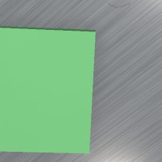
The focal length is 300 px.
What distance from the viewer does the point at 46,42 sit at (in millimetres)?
153

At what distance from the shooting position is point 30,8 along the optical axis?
0.150 meters

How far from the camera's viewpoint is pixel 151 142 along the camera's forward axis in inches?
7.08

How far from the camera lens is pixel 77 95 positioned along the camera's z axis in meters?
0.164

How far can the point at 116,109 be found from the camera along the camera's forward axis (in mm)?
172

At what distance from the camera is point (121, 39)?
0.155 metres

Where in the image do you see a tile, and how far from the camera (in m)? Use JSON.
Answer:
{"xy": [24, 86], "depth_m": 0.163}

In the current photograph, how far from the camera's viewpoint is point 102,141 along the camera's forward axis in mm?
180

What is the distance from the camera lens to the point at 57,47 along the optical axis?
15.4 centimetres
